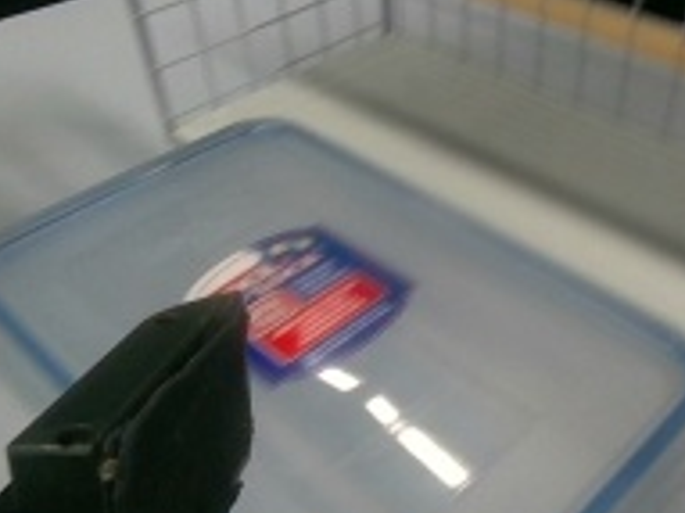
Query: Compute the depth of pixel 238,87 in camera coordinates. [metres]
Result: 0.432 metres
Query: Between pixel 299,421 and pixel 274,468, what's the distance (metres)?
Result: 0.013 metres
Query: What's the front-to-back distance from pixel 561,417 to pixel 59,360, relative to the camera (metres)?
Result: 0.030 metres
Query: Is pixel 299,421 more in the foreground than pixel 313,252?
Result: yes
